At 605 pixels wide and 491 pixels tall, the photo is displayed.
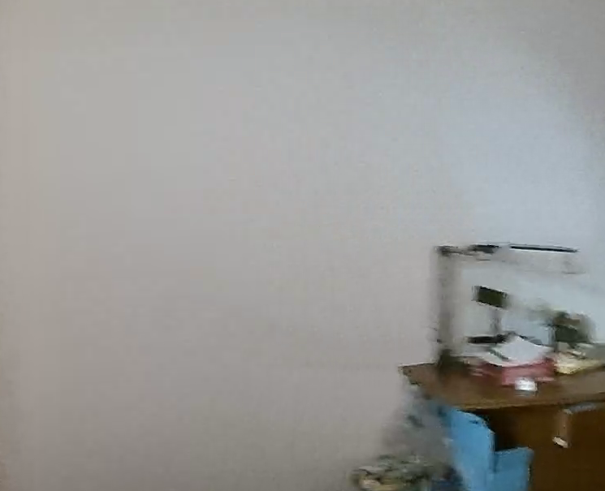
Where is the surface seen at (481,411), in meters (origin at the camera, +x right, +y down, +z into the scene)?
(0.608, 0.519, 1.541)

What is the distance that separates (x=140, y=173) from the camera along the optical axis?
1.712m

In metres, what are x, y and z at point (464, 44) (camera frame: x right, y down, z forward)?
(0.715, -0.919, 2.039)

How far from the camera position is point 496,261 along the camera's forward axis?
81.02 inches

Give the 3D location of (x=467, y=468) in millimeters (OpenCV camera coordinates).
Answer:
(581, 725, 1534)

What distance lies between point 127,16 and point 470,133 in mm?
1423

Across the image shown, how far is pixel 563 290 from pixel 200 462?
177.6 cm

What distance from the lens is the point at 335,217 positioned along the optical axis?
1.888 m

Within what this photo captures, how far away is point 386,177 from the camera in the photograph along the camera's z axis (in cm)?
194.0

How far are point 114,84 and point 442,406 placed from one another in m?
1.653

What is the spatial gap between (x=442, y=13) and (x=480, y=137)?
0.581m

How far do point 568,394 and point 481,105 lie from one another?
122.5 centimetres

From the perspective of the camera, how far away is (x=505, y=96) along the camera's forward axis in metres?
2.083

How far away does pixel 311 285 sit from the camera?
1862 millimetres

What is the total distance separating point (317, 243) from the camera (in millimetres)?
1869

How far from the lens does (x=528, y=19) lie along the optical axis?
6.985 ft

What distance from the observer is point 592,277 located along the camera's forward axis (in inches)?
85.50

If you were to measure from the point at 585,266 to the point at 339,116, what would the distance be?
1351mm
